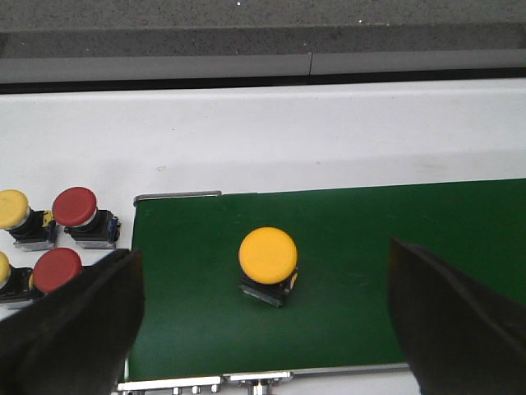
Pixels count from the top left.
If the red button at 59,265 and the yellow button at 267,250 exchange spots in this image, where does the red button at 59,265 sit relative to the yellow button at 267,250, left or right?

right

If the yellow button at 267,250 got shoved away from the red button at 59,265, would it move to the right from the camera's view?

yes

